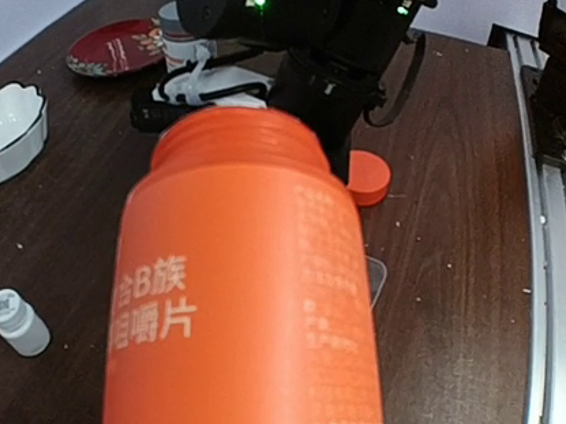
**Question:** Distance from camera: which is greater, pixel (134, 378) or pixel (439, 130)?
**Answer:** Pixel (439, 130).

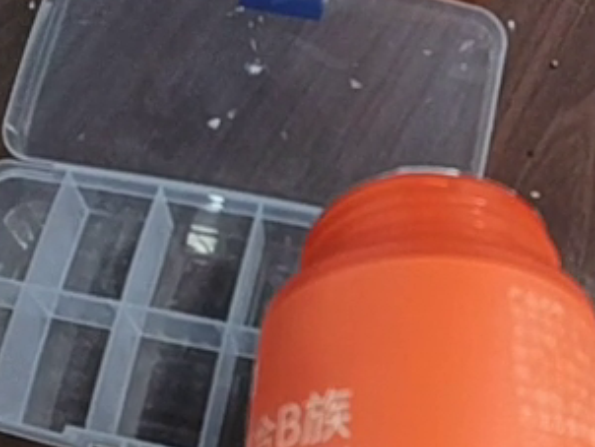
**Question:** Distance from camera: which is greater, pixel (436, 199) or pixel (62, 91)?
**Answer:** Pixel (62, 91).

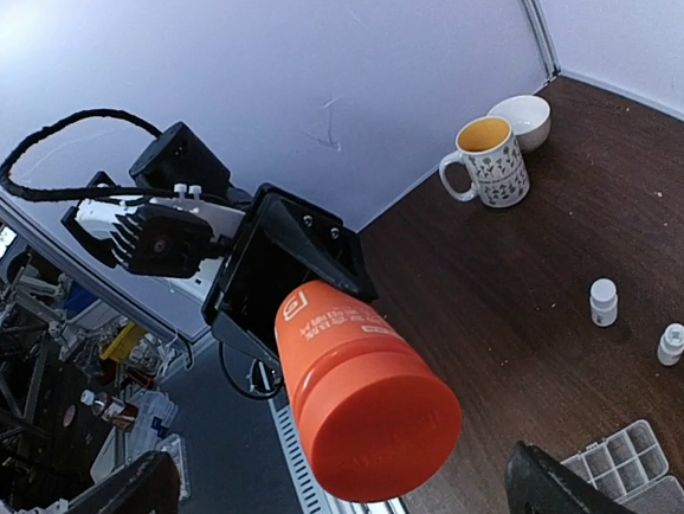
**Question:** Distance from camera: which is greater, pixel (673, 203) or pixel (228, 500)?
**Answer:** Pixel (228, 500).

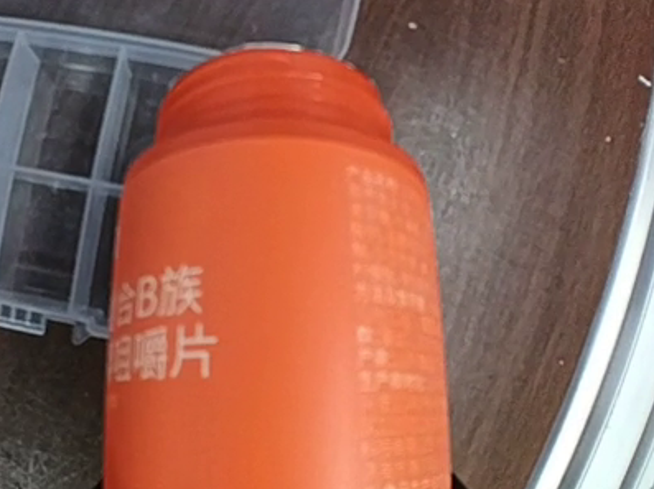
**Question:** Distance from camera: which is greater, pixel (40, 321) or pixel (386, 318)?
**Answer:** Pixel (40, 321).

